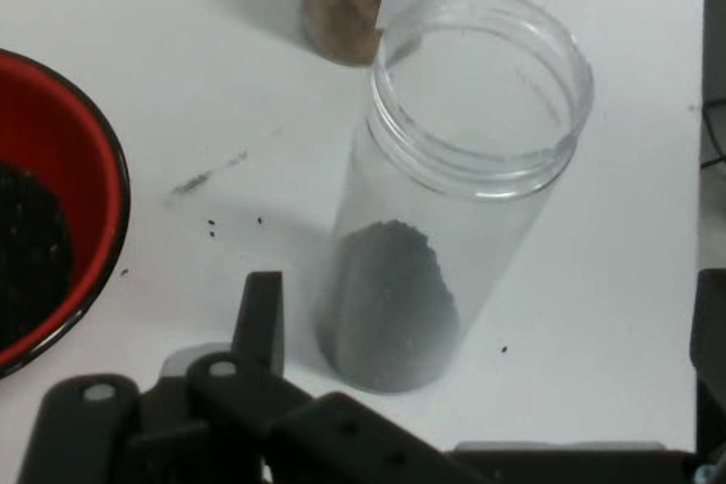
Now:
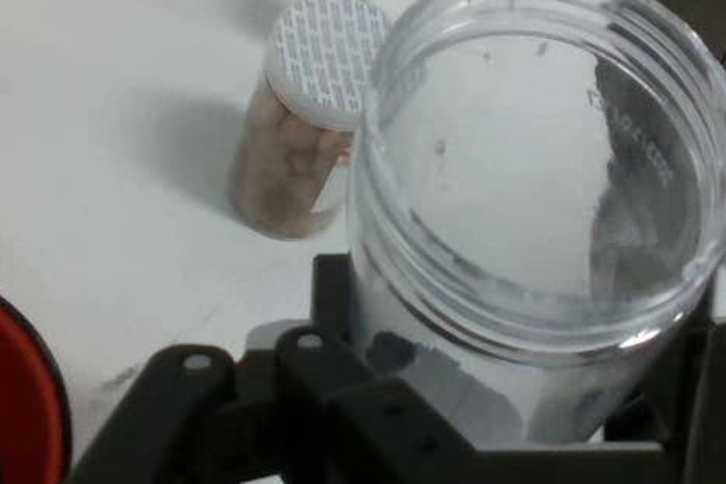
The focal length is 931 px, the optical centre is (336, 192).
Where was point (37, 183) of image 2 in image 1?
[115, 16]
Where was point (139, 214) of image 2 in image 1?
[211, 43]
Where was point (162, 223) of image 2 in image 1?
[233, 52]
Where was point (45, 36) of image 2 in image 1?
out of view
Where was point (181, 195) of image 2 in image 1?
[252, 28]
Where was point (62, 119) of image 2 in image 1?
out of view
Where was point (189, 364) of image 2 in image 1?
on the gripper
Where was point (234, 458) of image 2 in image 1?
on the gripper
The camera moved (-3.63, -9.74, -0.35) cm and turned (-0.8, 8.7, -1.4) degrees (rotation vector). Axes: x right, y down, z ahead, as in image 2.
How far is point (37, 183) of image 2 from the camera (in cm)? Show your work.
In image 1: (115, 16)
Lens distortion: small
Corrected for the turn = (115, 16) rotated by (0.8, -8.7, 1.4) degrees = (-37, -14)
Disparity in y = -14 - 183 = -197 px
Pixels from centre = -14 - 192 = -206 px
Depth = (focal length * move down - pixels from centre * move ahead) / disparity = (931 * (-9.74) - (-206) * (-0.35)) / (-197) = (-9067.94 - 72.1) / (-197) = -9140.04 / (-197) = 46.4 cm
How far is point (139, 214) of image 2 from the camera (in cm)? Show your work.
In image 1: (211, 43)
Lens distortion: small
Corrected for the turn = (211, 43) rotated by (0.8, -8.7, 1.4) degrees = (66, 20)
Disparity in y = 20 - 214 = -194 px
Pixels from centre = 20 - 192 = -172 px
Depth = (focal length * move down - pixels from centre * move ahead) / disparity = (931 * (-9.74) - (-172) * (-0.35)) / (-194) = (-9067.94 - 60.2) / (-194) = -9128.14 / (-194) = 47.1 cm
